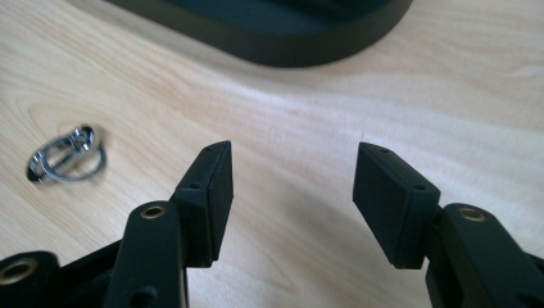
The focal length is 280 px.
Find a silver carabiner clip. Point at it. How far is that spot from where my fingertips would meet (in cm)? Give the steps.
Where the fingertips would meet: at (293, 170), depth ≈ 11.2 cm
Silver carabiner clip: at (78, 144), depth ≈ 16.0 cm
Forward = object depth − fingertip depth = 16.0 − 11.2 = 4.8 cm
Right of the fingertips ≈ -12.0 cm
Down from the fingertips ≈ -1.2 cm
Straight-line distance = √(forward² + right² + down²) = √(4.8² + (-12.0)² + (-1.2)²) = 13.0 cm
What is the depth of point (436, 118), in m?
0.14
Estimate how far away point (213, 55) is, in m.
0.18
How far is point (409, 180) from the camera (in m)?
0.08
